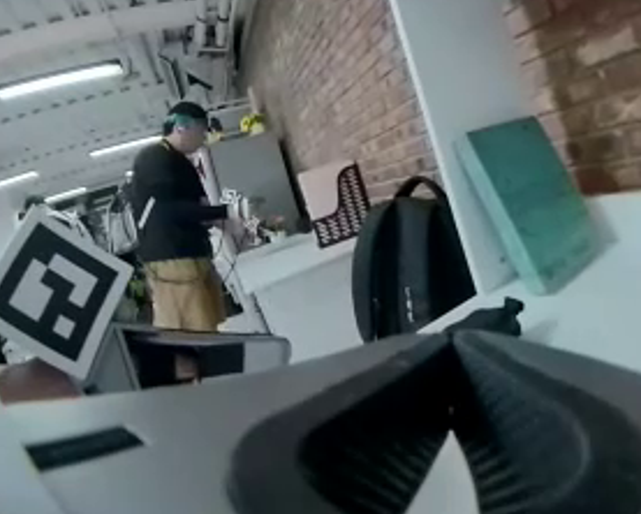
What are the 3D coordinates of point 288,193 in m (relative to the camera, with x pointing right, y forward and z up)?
(-0.242, 2.605, 0.447)

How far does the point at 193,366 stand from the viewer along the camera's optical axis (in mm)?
229

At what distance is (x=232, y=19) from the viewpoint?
242.4 cm

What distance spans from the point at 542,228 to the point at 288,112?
2151mm

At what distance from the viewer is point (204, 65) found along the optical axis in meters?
3.36

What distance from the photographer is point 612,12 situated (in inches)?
12.81

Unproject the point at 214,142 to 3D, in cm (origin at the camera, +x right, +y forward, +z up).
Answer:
(-76.3, 243.7, 74.5)

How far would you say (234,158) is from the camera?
248.2 centimetres

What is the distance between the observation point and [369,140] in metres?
1.34

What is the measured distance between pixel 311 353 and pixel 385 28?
1161 mm

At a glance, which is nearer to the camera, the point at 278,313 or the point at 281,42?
the point at 278,313

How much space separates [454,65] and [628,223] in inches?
15.29

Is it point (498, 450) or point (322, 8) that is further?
point (322, 8)

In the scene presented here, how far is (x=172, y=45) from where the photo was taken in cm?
326.0

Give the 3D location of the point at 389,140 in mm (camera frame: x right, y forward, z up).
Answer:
(230, 1178, 405)

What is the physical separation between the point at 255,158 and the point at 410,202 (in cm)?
203.7

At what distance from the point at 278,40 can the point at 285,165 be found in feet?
3.18

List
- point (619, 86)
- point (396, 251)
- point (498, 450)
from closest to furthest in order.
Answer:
point (498, 450), point (619, 86), point (396, 251)

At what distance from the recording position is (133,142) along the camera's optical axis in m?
4.61

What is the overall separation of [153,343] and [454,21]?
1.833 feet

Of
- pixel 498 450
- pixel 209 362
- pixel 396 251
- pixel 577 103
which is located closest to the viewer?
pixel 498 450

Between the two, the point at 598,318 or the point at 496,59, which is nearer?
the point at 598,318

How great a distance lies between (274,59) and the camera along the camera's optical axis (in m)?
2.21
